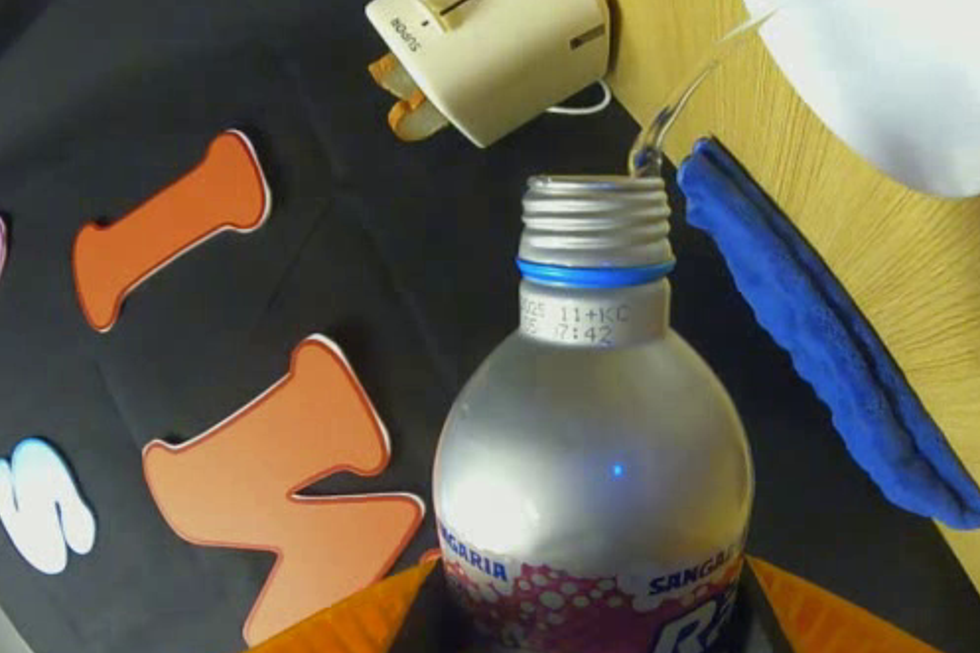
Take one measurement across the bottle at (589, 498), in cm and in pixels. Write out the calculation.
True size ≈ 5.4 cm
Edge pixels: (434, 498), (752, 498)
Size in the image = 752 - 434 = 318 px
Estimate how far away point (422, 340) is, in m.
0.590
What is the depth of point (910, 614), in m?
0.487
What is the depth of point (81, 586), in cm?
57.1
